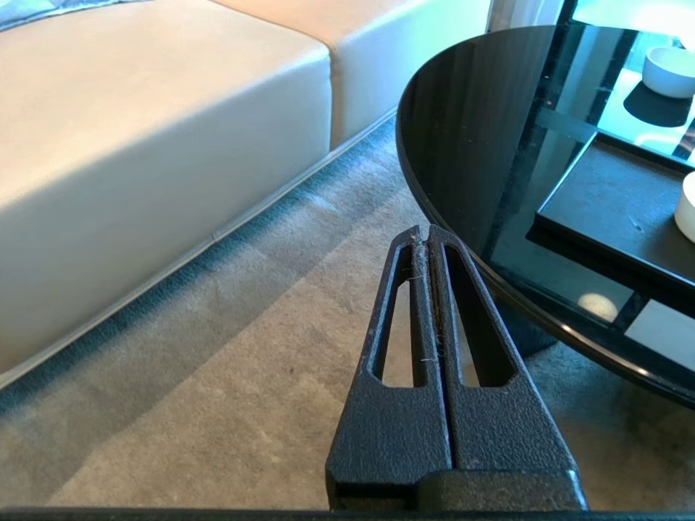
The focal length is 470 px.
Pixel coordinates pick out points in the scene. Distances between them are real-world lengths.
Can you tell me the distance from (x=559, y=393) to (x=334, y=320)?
468mm

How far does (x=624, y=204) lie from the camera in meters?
0.576

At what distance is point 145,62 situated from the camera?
849 millimetres

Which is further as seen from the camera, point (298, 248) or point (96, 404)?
point (298, 248)

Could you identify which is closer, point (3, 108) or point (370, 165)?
point (3, 108)

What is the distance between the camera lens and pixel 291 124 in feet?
3.246

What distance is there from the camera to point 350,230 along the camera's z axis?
120.3 cm

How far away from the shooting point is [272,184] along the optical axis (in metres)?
1.045

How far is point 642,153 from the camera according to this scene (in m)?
0.649

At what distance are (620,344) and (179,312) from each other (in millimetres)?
838

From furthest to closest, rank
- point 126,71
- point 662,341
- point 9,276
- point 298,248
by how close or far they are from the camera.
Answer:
point 298,248 > point 126,71 > point 9,276 > point 662,341

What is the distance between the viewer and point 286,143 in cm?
100.8

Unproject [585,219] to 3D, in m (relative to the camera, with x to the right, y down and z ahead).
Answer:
(0.289, -0.050, 0.554)

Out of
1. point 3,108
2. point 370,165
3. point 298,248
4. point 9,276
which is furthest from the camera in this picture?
point 370,165

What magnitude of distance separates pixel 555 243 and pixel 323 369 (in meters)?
0.531

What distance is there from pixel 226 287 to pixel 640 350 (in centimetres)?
83.7

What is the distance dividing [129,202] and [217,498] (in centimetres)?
47.8

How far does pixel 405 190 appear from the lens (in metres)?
1.295

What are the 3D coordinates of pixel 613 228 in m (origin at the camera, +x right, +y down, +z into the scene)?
(0.319, -0.039, 0.544)

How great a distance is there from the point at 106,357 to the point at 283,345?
0.331 metres

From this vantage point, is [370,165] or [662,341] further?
[370,165]

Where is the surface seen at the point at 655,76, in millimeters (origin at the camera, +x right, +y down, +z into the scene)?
(544, -326, 797)

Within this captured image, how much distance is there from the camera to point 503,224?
0.553 m
